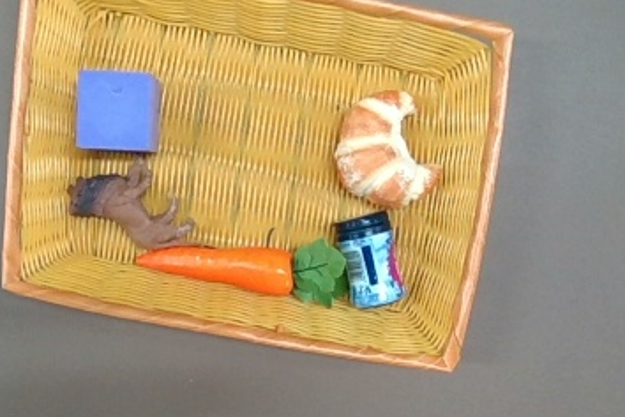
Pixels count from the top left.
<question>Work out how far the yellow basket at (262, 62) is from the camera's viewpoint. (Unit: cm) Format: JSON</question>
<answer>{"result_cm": 60.1}</answer>
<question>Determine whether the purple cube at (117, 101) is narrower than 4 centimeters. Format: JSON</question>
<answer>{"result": false}</answer>
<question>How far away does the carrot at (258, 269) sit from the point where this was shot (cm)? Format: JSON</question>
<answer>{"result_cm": 59.9}</answer>
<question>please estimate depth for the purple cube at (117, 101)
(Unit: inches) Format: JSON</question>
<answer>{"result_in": 21.7}</answer>
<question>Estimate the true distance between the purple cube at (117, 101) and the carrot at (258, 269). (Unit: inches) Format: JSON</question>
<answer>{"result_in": 7.2}</answer>
